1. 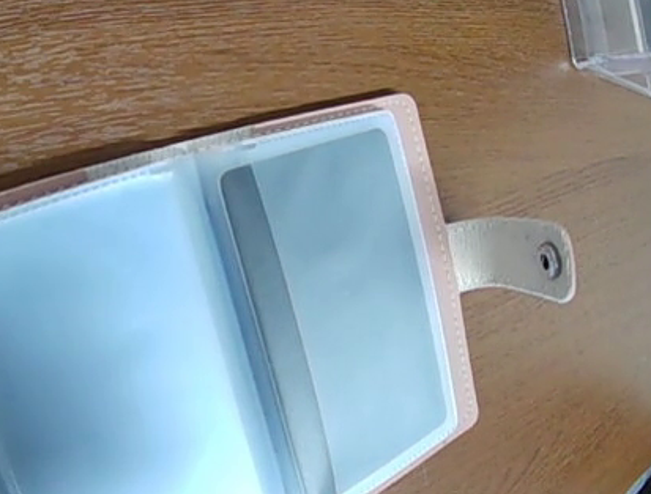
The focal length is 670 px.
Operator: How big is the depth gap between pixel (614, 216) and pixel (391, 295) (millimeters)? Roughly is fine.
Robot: 106
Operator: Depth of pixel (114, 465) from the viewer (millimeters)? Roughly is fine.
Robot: 121
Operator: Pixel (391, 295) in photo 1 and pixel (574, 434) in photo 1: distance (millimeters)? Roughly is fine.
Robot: 137
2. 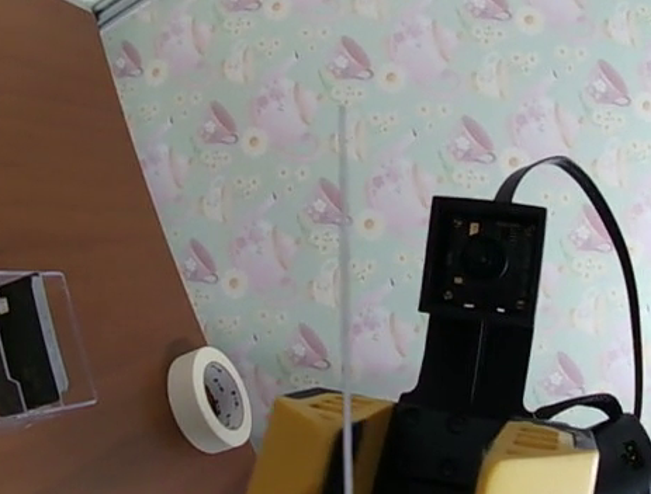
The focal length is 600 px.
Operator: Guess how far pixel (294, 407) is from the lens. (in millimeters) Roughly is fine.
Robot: 133
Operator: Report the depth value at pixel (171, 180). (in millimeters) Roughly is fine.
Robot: 802
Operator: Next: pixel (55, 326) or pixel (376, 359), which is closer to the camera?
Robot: pixel (55, 326)
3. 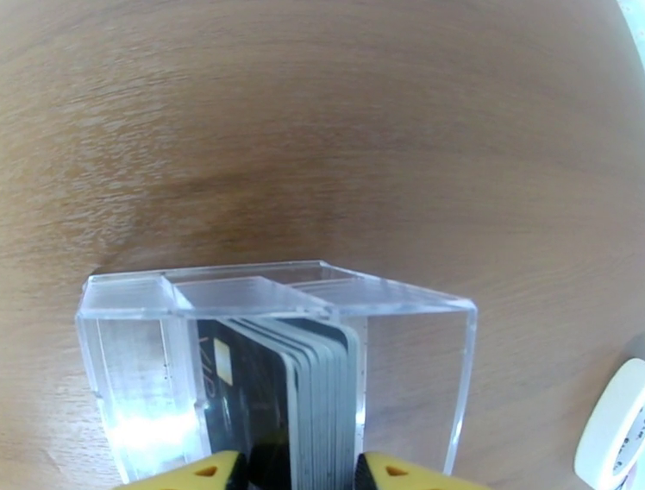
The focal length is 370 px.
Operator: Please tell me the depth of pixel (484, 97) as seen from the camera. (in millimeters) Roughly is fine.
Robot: 146
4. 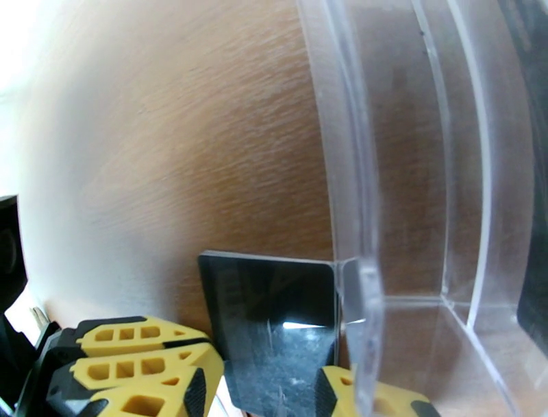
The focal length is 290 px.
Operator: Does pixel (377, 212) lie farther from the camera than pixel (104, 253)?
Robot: No.
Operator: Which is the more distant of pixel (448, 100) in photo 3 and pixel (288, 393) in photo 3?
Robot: pixel (448, 100) in photo 3
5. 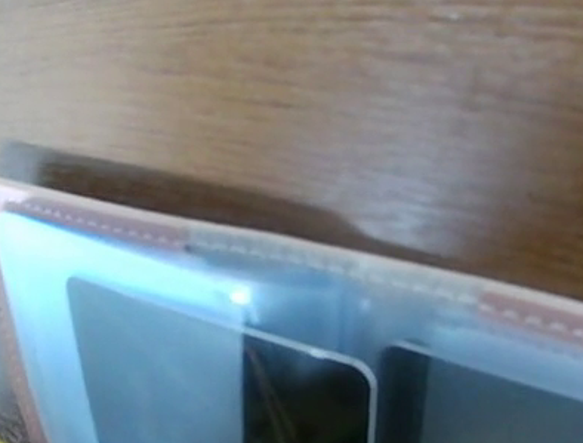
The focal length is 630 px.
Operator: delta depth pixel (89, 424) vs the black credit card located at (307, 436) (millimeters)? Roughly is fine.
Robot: 31
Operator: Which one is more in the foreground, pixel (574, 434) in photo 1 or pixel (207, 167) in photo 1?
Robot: pixel (207, 167) in photo 1
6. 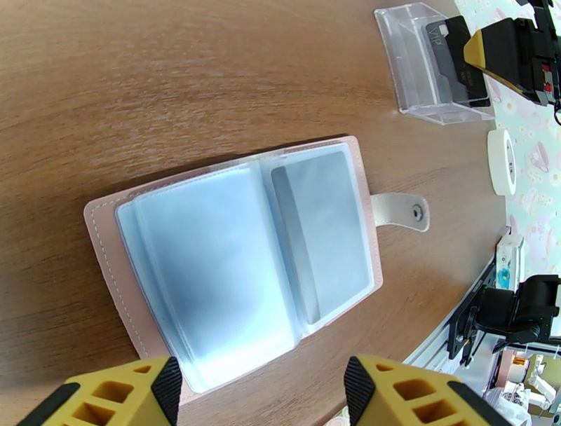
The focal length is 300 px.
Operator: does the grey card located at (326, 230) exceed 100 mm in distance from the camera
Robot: Yes.
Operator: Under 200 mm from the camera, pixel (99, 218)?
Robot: Yes.
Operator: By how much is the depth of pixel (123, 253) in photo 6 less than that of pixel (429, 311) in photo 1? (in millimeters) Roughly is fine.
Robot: 72
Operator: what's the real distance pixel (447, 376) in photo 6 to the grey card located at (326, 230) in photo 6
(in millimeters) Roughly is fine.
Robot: 100
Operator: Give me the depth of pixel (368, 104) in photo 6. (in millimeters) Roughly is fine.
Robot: 187
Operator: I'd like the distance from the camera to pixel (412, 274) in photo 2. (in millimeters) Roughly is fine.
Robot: 738
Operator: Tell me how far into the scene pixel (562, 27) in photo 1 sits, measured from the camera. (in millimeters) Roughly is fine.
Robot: 255
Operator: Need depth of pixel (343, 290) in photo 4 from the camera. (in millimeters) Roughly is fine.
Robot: 81
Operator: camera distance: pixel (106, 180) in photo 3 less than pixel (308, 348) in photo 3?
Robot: No.
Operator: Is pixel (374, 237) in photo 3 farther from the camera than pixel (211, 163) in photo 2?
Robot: No.
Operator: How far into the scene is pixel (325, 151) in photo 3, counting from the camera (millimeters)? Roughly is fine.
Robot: 132
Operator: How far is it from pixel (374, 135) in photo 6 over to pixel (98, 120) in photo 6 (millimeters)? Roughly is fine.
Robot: 171
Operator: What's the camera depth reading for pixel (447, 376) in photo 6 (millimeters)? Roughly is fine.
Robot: 63
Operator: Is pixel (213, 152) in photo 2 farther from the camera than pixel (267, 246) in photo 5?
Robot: Yes.
